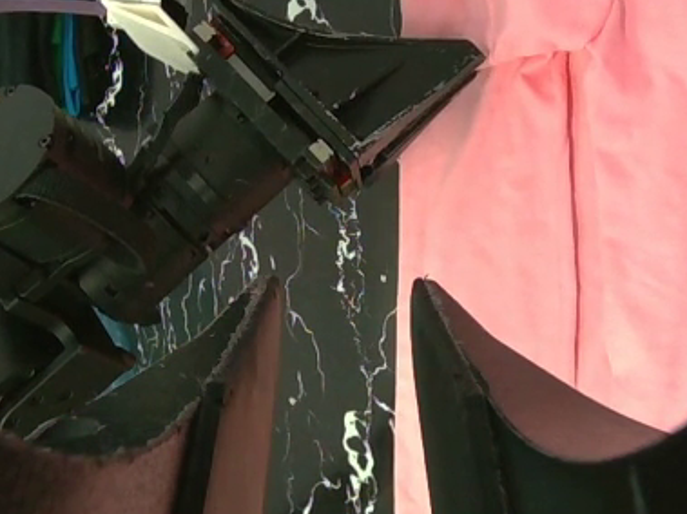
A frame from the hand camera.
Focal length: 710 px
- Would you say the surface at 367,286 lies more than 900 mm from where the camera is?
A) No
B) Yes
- A
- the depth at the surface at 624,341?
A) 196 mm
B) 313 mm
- B
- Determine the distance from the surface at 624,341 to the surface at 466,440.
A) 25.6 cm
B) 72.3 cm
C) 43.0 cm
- A
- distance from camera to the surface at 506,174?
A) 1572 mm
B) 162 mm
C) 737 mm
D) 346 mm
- D
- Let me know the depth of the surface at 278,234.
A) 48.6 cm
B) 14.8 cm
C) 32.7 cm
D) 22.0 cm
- A
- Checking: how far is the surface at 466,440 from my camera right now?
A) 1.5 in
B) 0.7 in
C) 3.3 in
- C
